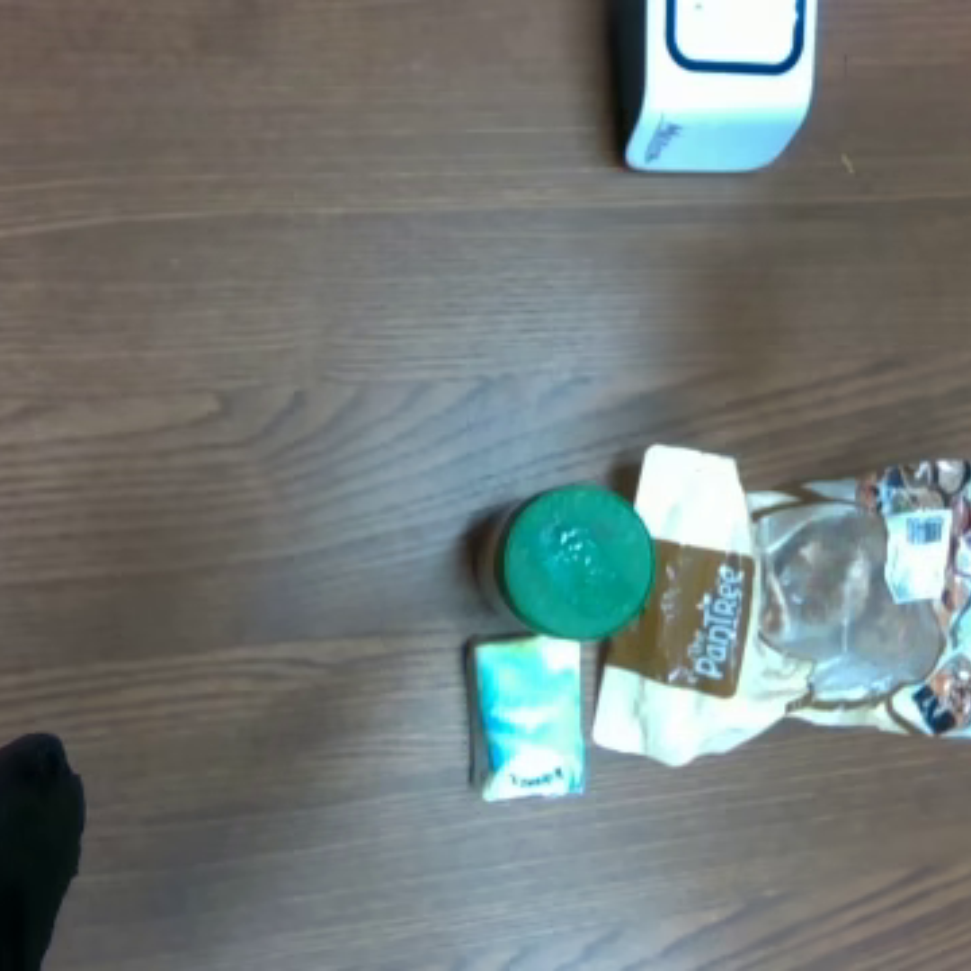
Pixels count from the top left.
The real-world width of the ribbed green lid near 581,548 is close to 6.5 centimetres.
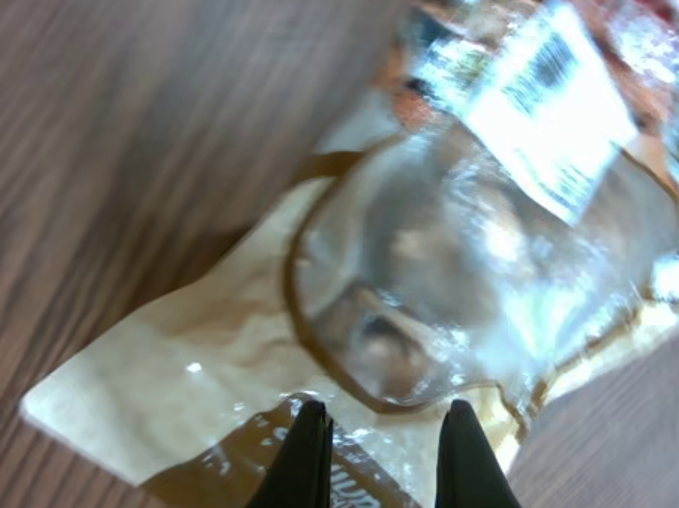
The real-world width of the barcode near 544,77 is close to 1.1 centimetres.
